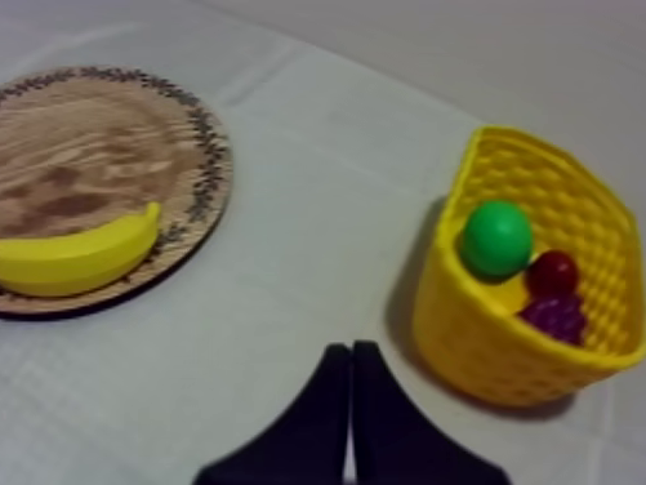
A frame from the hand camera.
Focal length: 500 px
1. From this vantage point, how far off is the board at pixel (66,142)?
About 0.406 m.
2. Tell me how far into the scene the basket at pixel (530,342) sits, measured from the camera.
It's 0.264 m away.
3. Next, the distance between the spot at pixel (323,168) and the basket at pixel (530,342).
approx 0.265 m
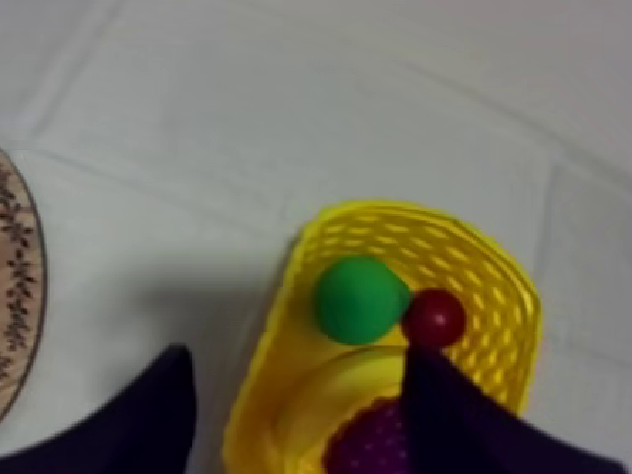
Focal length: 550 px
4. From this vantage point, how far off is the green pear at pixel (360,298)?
About 0.370 m.
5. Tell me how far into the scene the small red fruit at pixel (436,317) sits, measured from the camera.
It's 0.393 m away.
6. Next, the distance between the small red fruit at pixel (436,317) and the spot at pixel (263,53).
approx 0.267 m
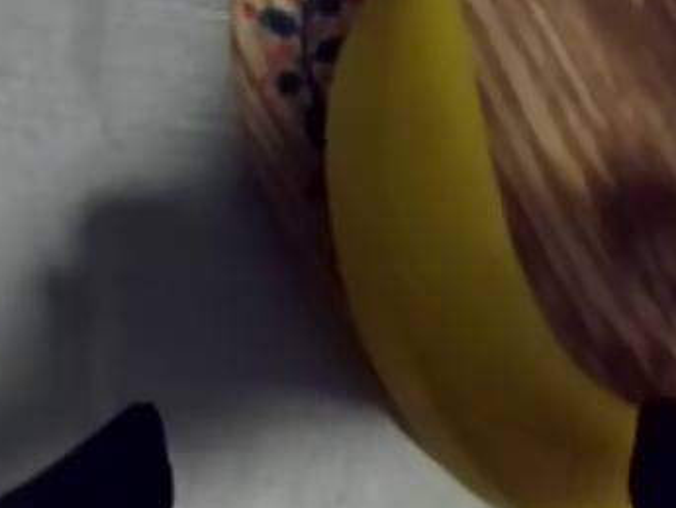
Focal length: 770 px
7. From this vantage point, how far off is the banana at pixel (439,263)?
About 0.122 m.
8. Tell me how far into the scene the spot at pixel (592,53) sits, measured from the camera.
It's 0.147 m away.
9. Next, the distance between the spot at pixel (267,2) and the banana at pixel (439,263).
approx 0.058 m
